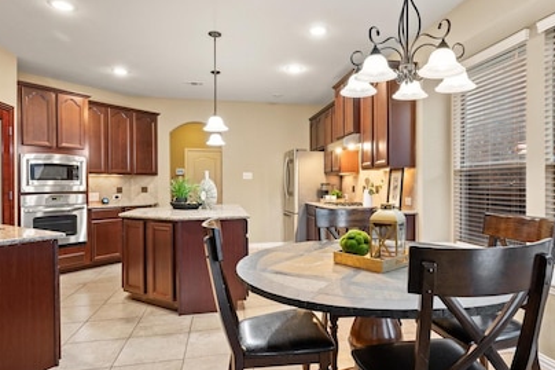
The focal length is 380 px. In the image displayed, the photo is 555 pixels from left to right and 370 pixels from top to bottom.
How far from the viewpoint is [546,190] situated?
2592 millimetres

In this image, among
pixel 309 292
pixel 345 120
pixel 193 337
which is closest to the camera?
pixel 309 292

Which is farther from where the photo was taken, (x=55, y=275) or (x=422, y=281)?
(x=55, y=275)

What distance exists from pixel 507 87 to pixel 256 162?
469 cm

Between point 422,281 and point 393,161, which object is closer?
point 422,281

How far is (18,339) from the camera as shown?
2.18 meters

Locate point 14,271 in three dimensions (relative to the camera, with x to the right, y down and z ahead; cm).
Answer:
(-143, 48, 216)

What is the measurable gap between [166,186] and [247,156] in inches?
59.7

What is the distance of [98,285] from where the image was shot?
4554 mm

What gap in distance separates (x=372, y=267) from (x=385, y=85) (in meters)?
2.71

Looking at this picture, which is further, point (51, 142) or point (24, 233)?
point (51, 142)

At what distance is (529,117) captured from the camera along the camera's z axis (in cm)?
269

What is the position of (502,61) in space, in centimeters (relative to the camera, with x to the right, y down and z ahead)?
(186, -102, 307)

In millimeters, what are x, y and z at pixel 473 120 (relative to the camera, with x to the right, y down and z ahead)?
(1808, -592, 3431)

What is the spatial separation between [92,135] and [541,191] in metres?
5.50

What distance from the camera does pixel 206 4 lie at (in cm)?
320

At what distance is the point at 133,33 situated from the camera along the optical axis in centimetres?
387

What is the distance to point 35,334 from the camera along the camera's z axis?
2255mm

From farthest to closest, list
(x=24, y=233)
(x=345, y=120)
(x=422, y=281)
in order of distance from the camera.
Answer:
(x=345, y=120) > (x=24, y=233) > (x=422, y=281)

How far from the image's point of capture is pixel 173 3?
3189 millimetres

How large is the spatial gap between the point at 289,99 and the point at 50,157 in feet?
12.3

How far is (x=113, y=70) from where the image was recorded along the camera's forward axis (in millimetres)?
5126

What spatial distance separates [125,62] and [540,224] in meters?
4.61
